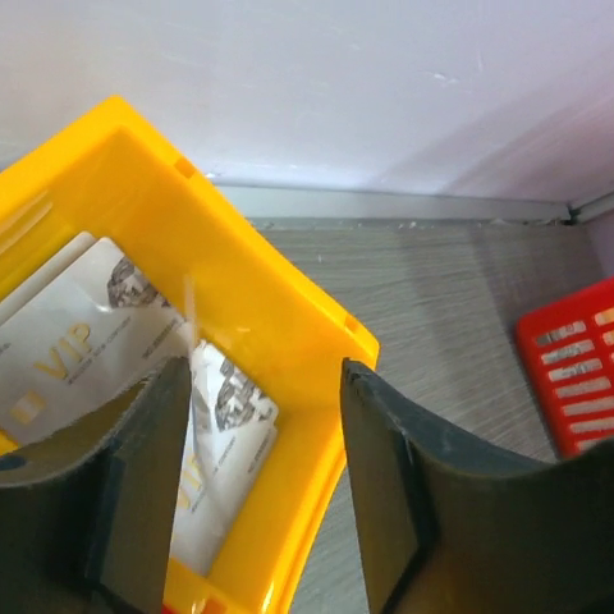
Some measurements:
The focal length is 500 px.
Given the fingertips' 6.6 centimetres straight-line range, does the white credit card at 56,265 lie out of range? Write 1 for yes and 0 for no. 1
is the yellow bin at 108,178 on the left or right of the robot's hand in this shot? Left.
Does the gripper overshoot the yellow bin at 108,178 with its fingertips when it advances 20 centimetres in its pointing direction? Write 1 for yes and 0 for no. 1
